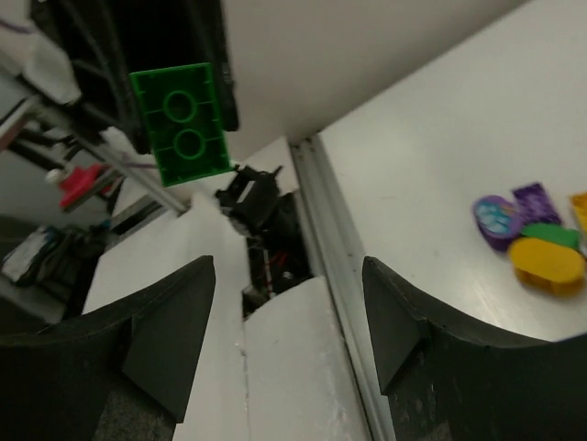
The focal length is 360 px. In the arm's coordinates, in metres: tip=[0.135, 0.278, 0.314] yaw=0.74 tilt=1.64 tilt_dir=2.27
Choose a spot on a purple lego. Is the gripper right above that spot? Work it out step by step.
Purple lego: at (537, 207)
Going straight down, the gripper lands at: (458, 433)
Gap right in the image ~ 0.149 m
Gap up in the image ~ 0.196 m
Image right, in the arm's axes = (cos(yaw), sin(yaw)) = (cos(0.74), sin(0.74)) = (0.738, 0.674)
Image up, in the arm's axes = (-sin(yaw), cos(yaw)) = (-0.674, 0.738)
Move = gap right * image right + gap up * image up = 0.149 * (0.738, 0.674) + 0.196 * (-0.674, 0.738) = (-0.022, 0.245) m
Goal = tip + move = (0.135, 0.278) + (-0.022, 0.245) = (0.113, 0.523) m
Length of the move = sqrt((-0.022)**2 + 0.245**2) = 0.246 m
Lined up (within 0.02 m)? 0.246 >= 0.02, so no
